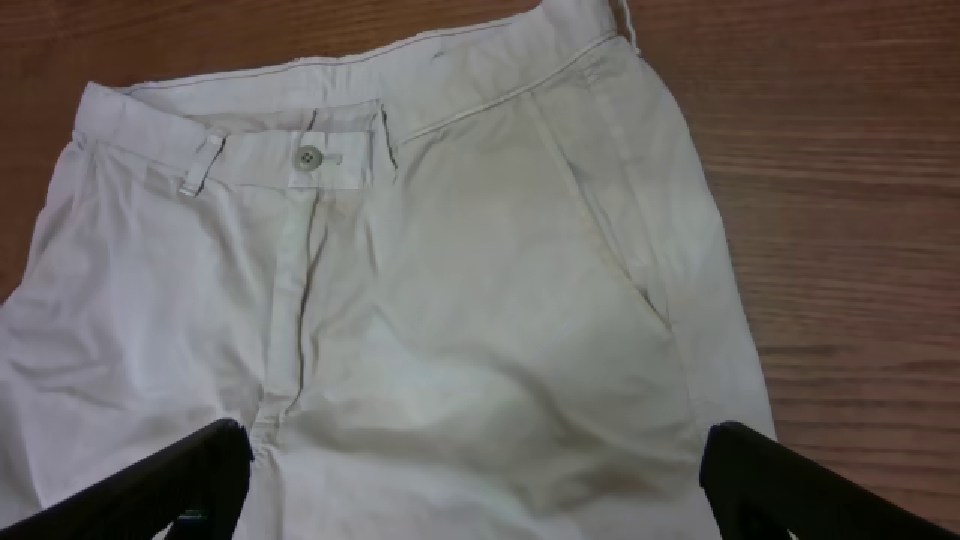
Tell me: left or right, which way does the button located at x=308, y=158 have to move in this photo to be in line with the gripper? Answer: right
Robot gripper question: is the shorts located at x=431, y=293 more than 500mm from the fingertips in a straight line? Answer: no
